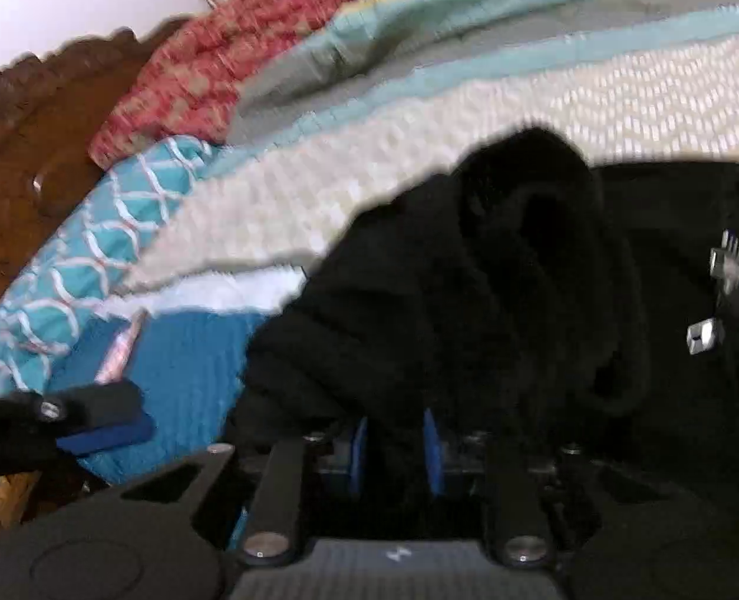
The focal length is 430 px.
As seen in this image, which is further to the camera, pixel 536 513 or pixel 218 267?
pixel 218 267

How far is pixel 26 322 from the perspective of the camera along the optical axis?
1.890 feet

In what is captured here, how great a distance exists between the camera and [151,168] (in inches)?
31.53

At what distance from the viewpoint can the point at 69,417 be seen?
13.7 cm

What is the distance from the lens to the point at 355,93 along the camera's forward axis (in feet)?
2.079

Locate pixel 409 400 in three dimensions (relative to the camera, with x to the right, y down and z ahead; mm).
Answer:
(12, 30, 131)

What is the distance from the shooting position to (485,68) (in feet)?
1.463

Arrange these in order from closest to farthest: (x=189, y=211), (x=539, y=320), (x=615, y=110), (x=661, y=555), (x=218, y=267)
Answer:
1. (x=661, y=555)
2. (x=539, y=320)
3. (x=615, y=110)
4. (x=218, y=267)
5. (x=189, y=211)

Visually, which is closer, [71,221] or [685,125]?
[685,125]

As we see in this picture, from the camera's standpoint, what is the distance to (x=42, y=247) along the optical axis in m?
0.799

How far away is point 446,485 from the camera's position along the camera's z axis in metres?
0.088

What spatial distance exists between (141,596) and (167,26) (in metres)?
1.524

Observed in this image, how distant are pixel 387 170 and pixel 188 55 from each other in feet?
3.052

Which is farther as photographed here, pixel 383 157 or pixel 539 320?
pixel 383 157

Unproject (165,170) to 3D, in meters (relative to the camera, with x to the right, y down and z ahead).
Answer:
(-0.414, -0.263, 0.800)

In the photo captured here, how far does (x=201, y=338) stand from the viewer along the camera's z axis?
0.346 m

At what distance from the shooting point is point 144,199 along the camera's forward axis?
2.478 feet

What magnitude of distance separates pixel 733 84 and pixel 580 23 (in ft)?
0.855

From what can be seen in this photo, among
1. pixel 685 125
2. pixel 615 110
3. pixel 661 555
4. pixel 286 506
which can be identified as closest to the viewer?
pixel 661 555

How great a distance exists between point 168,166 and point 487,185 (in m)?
0.821

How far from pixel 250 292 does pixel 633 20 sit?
501 millimetres

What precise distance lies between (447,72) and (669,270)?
0.433 m

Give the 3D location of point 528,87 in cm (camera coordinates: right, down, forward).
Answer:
(15.2, -21.0, 37.7)
